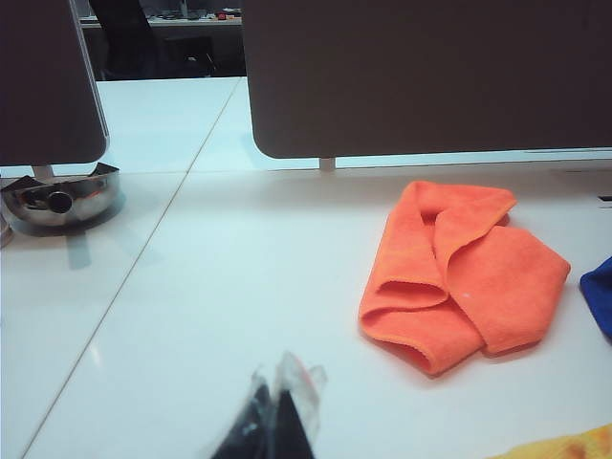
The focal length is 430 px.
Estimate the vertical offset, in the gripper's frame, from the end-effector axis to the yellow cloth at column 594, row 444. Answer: Down 11.3 cm
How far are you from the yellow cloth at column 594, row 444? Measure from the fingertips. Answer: 19.6 cm
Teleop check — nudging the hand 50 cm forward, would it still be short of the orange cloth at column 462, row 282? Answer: No
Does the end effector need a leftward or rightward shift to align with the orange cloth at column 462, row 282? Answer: Right
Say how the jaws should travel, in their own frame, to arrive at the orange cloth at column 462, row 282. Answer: Right 12.9 cm, down 13.2 cm, forward 23.0 cm
